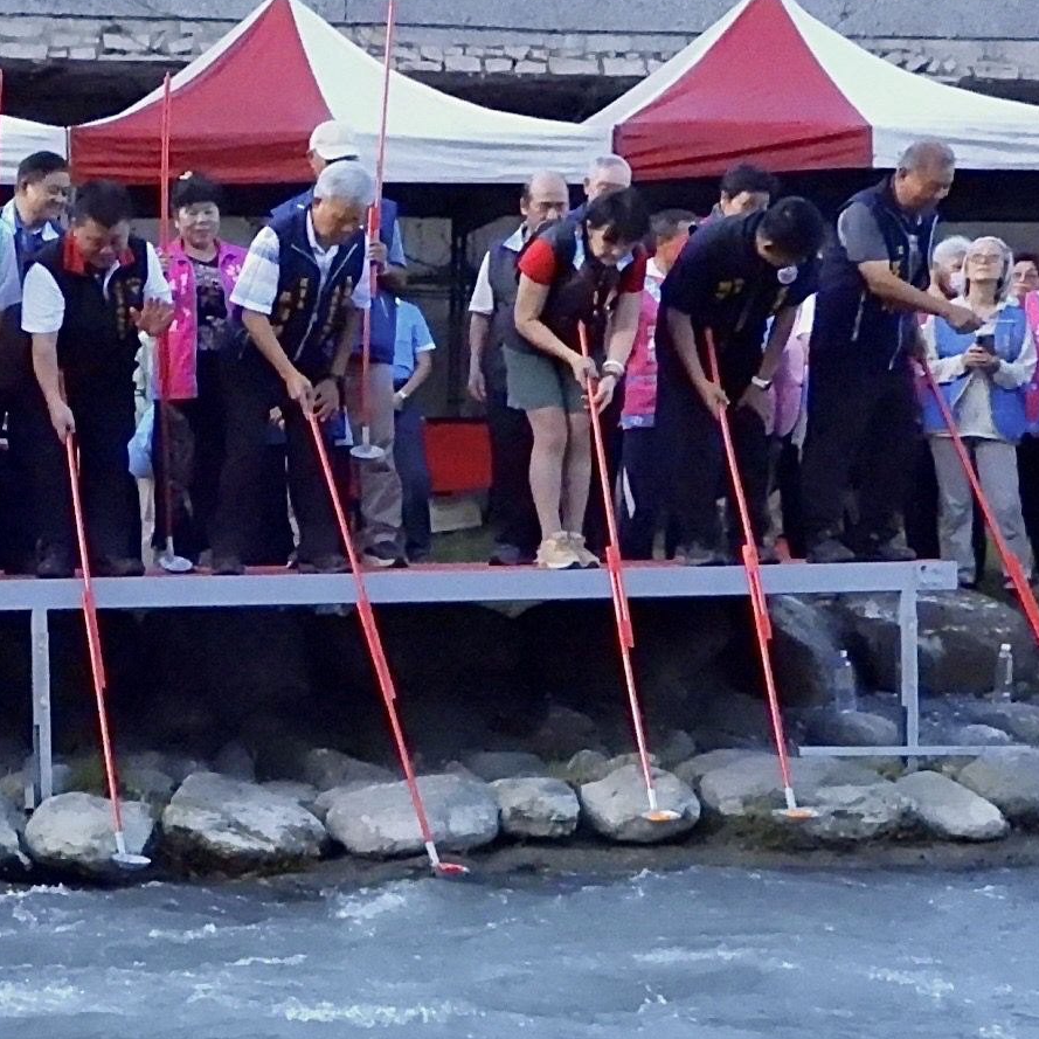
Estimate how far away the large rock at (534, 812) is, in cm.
1011.7
